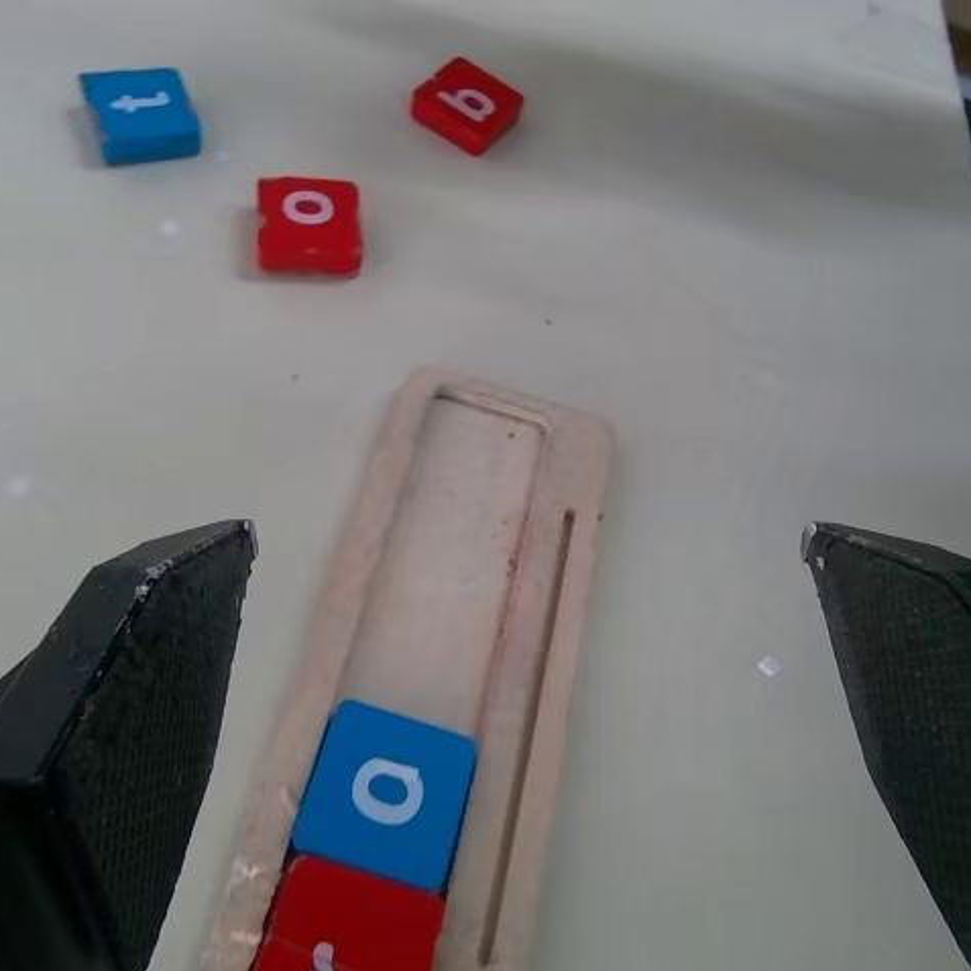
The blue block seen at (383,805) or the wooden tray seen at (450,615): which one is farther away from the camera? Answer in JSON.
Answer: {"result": "wooden tray"}
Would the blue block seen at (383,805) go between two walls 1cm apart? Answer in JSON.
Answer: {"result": false}
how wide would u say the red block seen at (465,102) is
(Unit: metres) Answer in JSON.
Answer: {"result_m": 0.032}
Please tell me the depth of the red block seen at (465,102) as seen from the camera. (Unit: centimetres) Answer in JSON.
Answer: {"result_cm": 27.4}
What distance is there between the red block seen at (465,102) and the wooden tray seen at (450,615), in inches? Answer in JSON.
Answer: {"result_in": 7.2}
